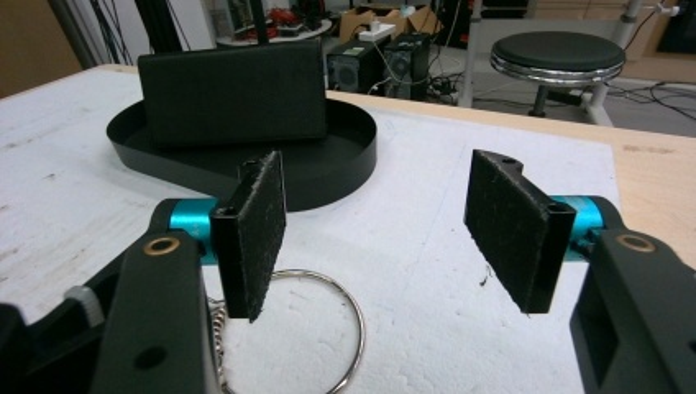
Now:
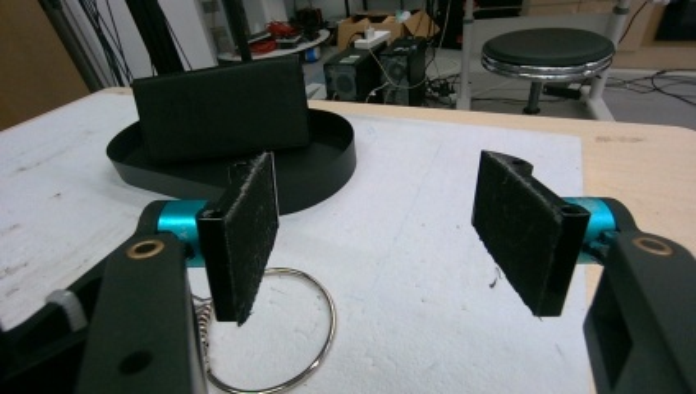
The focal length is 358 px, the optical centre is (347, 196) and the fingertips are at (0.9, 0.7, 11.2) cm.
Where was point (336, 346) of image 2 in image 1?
[366, 361]
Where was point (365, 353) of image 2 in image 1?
[398, 371]
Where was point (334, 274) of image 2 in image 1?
[359, 280]
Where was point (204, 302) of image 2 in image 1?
[218, 305]
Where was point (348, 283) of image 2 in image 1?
[375, 290]
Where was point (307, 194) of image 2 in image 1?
[326, 190]
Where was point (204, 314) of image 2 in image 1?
[218, 318]
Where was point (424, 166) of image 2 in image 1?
[449, 167]
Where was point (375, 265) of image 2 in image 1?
[403, 271]
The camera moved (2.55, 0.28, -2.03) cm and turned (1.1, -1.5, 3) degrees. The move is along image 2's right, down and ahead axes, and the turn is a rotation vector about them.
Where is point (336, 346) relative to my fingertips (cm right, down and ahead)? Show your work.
In image 1: (366, 361)
Lens distortion: small
Without the rotation = (366, 361) rotated by (-1.1, 1.5, -3) degrees = (385, 368)
Parallax in x = 385 - 336 = 49 px
Pixels from centre = 385 - 347 = 38 px
Depth = (focal length * move right - pixels from centre * move ahead) / parallax = (358 * 2.55 - 38 * (-2.03)) / 49 = (912.9 - (-77.14)) / 49 = 990.04 / 49 = 20.2 cm
Right of the camera = (x - centre x) * depth / focal length = (336 - 347) * 20.2 / 358 = -0.6 cm
Down from the camera = (y - centre y) * depth / focal length = (346 - 196) * 20.2 / 358 = 8.5 cm
From the fingertips = (right, down, depth) - fingertips = (-0.6, 8.5, 20.2) - (0.9, 0.7, 11.2) = (-1.5, 7.8, 9.0) cm
Would closing now pinch that exact spot? no
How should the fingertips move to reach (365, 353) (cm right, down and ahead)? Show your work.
In image 1: (398, 371)
Lens distortion: small
Without the rotation = (398, 371) rotated by (-1.1, 1.5, -3) degrees = (418, 377)
Parallax in x = 418 - 365 = 53 px
Pixels from centre = 418 - 347 = 71 px
Depth = (focal length * move right - pixels from centre * move ahead) / parallax = (358 * 2.55 - 71 * (-2.03)) / 53 = (912.9 - (-144.13)) / 53 = 1057.03 / 53 = 19.9 cm
Right of the camera = (x - centre x) * depth / focal length = (365 - 347) * 19.9 / 358 = 1.0 cm
Down from the camera = (y - centre y) * depth / focal length = (353 - 196) * 19.9 / 358 = 8.7 cm
From the fingertips = (right, down, depth) - fingertips = (1.0, 8.7, 19.9) - (0.9, 0.7, 11.2) = (0.1, 8.0, 8.7) cm
Would closing now pinch that exact spot? no
